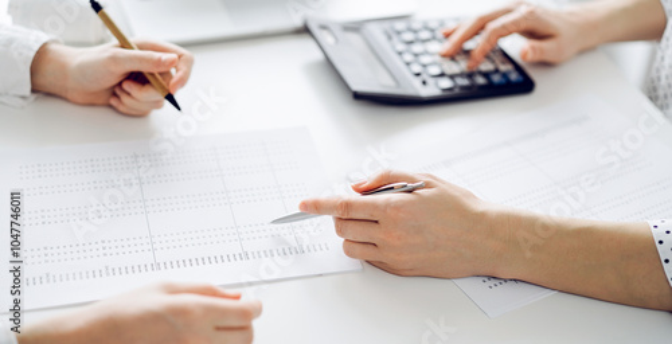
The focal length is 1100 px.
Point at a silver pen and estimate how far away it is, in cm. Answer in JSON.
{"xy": [363, 194], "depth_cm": 84.1}
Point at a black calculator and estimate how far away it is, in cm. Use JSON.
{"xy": [411, 62], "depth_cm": 100.3}
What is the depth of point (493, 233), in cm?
82.6
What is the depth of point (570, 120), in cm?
98.5
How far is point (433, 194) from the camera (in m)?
0.82
